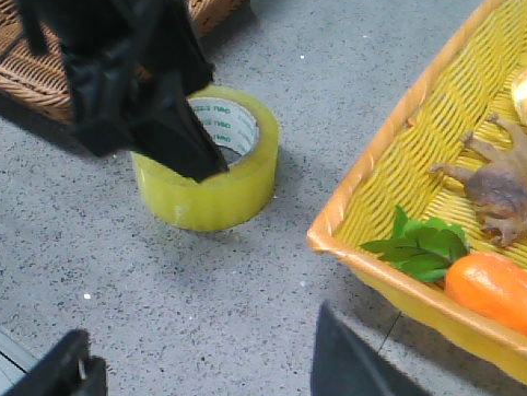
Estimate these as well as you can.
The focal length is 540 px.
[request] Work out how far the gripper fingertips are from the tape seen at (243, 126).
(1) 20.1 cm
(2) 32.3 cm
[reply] 2
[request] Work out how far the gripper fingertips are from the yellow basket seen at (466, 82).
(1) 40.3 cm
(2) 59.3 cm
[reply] 1
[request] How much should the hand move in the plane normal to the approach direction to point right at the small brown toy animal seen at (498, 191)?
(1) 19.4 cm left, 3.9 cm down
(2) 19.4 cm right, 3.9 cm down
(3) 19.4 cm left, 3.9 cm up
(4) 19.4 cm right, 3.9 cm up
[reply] 2
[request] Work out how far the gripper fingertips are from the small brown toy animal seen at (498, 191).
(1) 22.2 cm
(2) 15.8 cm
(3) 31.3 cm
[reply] 3
